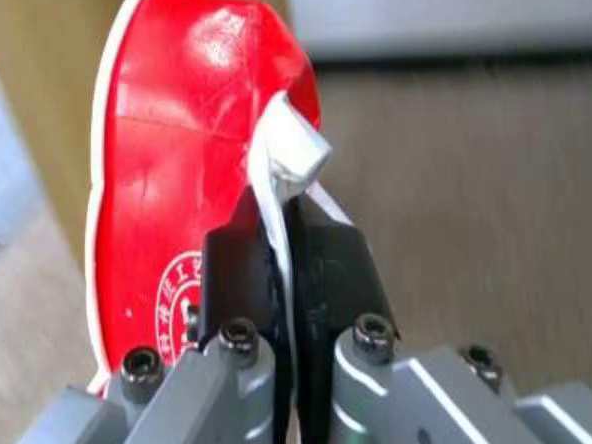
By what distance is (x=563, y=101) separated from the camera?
0.766m

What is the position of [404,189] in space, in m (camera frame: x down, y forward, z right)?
(-0.035, 0.724, 0.151)

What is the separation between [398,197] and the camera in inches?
28.11

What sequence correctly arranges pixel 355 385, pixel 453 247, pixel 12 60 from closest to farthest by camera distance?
pixel 355 385, pixel 12 60, pixel 453 247

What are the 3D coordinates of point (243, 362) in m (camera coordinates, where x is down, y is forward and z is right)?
(0.020, 0.091, -0.010)

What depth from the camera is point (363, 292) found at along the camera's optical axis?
0.111 m

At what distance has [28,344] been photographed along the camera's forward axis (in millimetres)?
684

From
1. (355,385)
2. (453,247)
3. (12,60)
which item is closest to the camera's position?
(355,385)

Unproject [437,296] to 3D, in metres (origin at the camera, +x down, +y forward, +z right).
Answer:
(0.065, 0.596, 0.162)

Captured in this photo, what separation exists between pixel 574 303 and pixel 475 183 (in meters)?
0.183

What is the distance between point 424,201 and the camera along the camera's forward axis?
698mm

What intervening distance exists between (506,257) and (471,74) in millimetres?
333

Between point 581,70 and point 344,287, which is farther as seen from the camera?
point 581,70

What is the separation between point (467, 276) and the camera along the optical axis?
606 millimetres

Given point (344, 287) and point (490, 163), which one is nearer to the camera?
point (344, 287)

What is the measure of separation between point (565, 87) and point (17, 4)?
0.762m

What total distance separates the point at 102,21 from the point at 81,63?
3.2 cm

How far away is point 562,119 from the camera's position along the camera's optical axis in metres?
0.742

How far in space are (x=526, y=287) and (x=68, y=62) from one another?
506 millimetres

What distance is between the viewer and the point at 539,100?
780 mm

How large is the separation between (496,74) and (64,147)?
728mm

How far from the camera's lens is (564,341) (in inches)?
20.93

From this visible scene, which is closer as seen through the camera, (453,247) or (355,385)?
(355,385)
